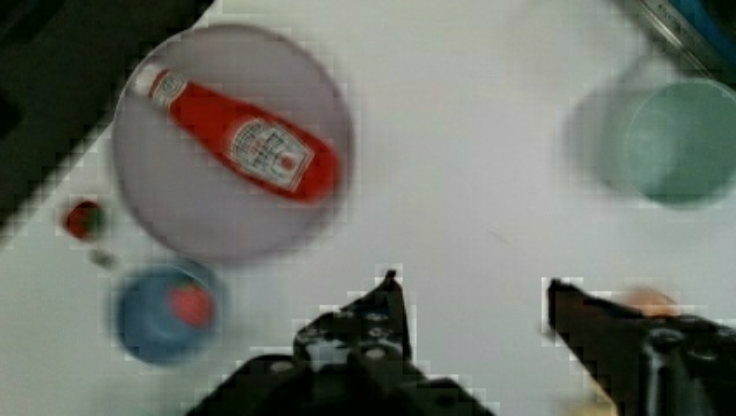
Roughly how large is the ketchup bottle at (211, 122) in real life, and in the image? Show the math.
True size: about 22.4 cm
Edges: (134, 84), (336, 185)
Apparent size = sqrt((336 - 134)^2 + (185 - 84)^2) = 226 px
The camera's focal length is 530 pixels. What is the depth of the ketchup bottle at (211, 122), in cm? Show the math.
Depth = focal length * true size / apparent size = 530 * 22.4 / 226 = 52.5 cm
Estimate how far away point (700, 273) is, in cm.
57.6
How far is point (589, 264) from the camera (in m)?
0.574
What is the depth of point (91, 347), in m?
0.565
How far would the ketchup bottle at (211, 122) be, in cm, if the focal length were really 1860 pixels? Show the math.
Depth = focal length * true size / apparent size = 1860 * 22.4 / 226 = 184.4 cm
